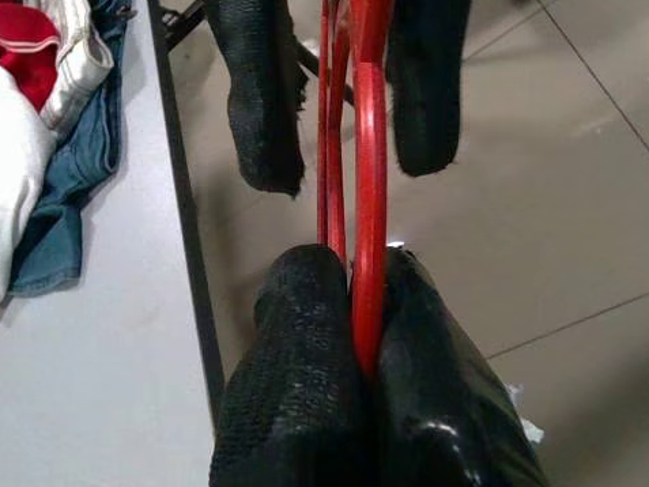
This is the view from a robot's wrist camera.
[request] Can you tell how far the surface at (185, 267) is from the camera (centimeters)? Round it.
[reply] 34 cm.
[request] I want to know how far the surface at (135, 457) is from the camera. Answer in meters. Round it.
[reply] 0.32 m.
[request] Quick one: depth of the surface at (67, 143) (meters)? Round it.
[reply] 0.45 m.
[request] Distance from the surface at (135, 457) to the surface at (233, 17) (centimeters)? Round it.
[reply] 29 cm.
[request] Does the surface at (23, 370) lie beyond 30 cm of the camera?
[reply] Yes.
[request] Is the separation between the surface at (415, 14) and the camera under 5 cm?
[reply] No.
